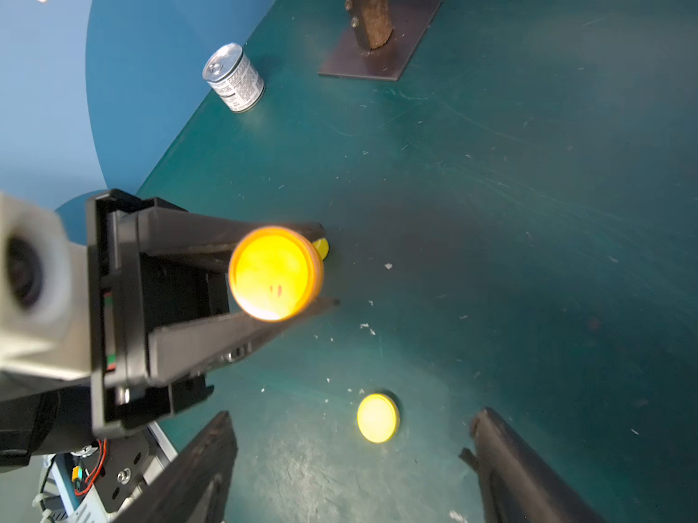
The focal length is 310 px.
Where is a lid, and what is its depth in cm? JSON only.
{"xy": [275, 269], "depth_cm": 11.4}
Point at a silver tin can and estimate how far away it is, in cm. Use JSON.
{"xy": [232, 77], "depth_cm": 47.9}
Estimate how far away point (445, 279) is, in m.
0.289
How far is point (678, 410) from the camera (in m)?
0.200
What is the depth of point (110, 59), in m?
0.486
